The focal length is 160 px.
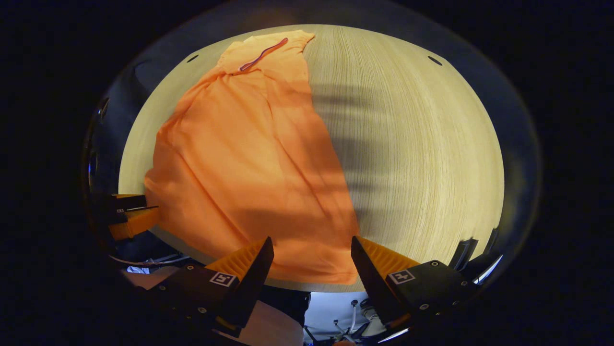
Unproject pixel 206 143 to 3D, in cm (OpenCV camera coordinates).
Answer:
(-14.2, -5.3, 17.9)

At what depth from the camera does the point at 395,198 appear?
153mm

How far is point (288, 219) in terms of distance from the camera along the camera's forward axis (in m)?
0.16

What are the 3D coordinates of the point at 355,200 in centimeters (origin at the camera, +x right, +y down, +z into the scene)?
(5.2, 2.8, 15.8)

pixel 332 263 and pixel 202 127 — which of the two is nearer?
pixel 332 263

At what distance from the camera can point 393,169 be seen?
15.8 cm

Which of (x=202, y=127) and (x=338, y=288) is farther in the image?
(x=202, y=127)

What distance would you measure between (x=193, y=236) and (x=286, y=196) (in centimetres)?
16.8

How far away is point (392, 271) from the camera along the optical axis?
0.07 meters

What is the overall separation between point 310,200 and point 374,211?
0.07 m

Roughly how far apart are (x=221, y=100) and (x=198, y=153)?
0.320ft

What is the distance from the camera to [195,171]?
0.580 feet

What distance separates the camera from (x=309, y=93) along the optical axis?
18.0 cm

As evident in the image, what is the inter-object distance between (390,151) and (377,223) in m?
0.10

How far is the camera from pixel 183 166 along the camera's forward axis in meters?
0.18

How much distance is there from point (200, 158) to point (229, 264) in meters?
0.17

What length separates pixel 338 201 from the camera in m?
0.16

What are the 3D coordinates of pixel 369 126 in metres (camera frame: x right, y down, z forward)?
(0.076, -0.070, 0.168)

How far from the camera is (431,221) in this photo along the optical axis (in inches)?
5.64

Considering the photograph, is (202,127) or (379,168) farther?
(202,127)

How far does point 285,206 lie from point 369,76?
0.819 ft
